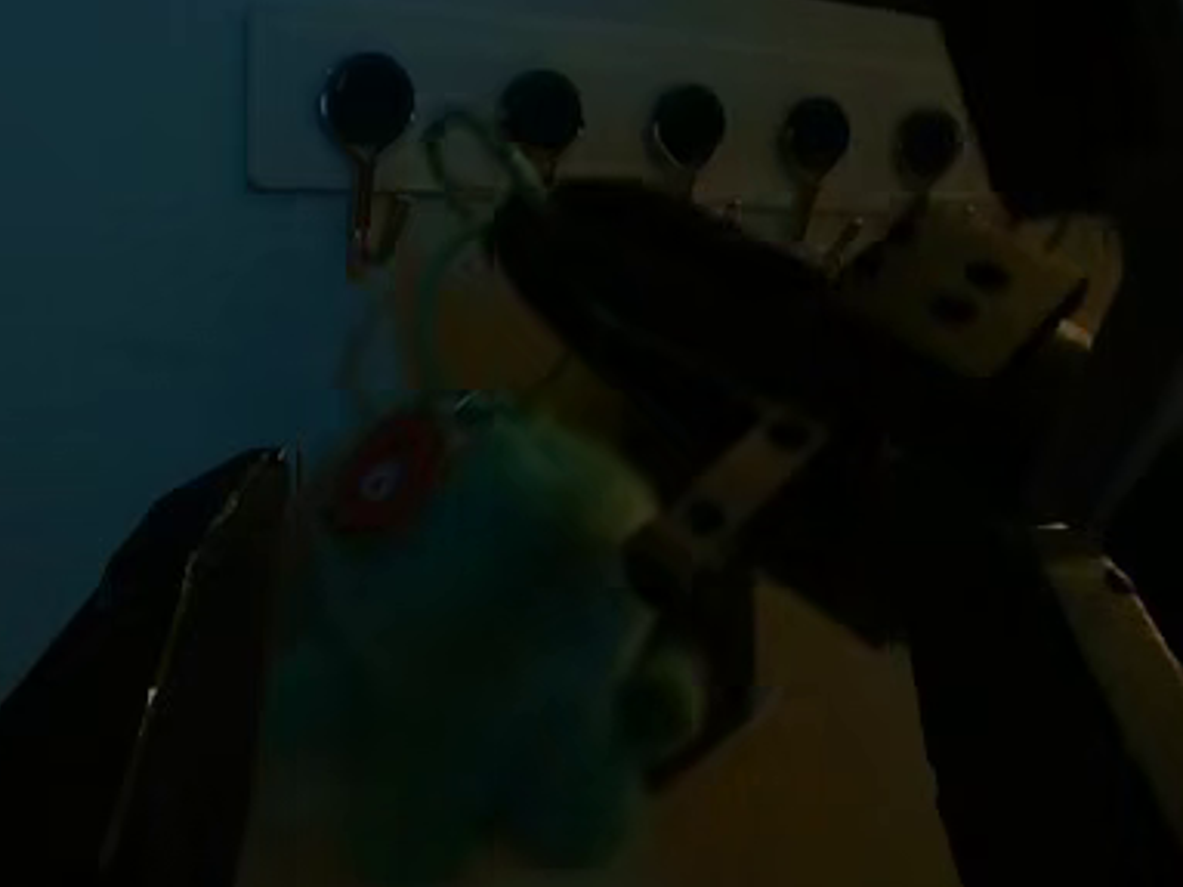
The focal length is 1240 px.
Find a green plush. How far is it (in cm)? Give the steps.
Pixel: (483, 693)
Edges: (454, 415), (498, 836)
Span in the image = √((498 - 454)² + (836 - 415)²) = 423 px
Actual span ≈ 7.4 cm
Depth = focal length · actual span / span in the image = 1240 · 7.4 / 423 = 21.7 cm
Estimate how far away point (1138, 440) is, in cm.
13.6
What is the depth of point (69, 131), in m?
0.23
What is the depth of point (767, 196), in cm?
32.2
